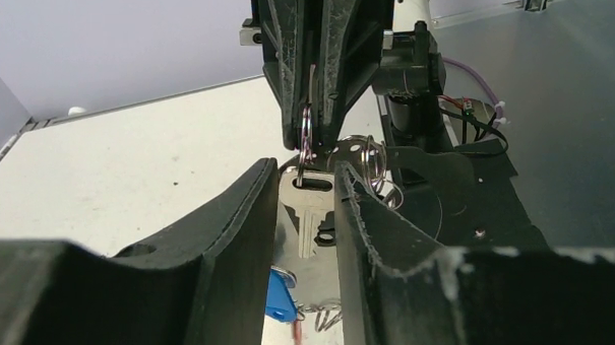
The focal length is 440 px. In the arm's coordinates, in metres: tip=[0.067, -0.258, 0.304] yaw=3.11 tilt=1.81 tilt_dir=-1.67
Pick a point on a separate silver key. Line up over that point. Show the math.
Separate silver key: at (308, 198)
Where the gripper would land: (318, 206)
Error right in the picture ≈ -0.004 m
Error up in the picture ≈ 0.004 m
Picture right, in the arm's axes = (cos(yaw), sin(yaw)) = (cos(3.11), sin(3.11)) = (-1.000, 0.032)
Picture up, in the arm's axes = (-sin(yaw), cos(yaw)) = (-0.032, -1.000)
Move = error right · picture right + error up · picture up = -0.004 · (-1.000, 0.032) + 0.004 · (-0.032, -1.000) = (0.004, -0.004) m
Goal = tip + move = (0.067, -0.258) + (0.004, -0.004) = (0.071, -0.262) m
Distance to move = √(0.004² + (-0.004)²) = 0.006 m
Lined up before the move (within 0.02 m)? 0.006 < 0.02, so yes
